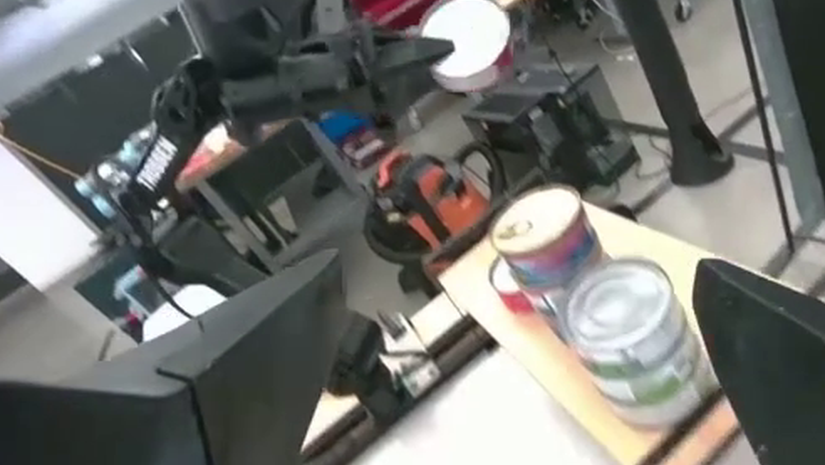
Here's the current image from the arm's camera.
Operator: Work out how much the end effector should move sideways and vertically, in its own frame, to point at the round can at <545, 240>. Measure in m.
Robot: 0.046 m right; 0.141 m down
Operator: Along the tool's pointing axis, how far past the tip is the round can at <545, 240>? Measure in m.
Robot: 0.296 m
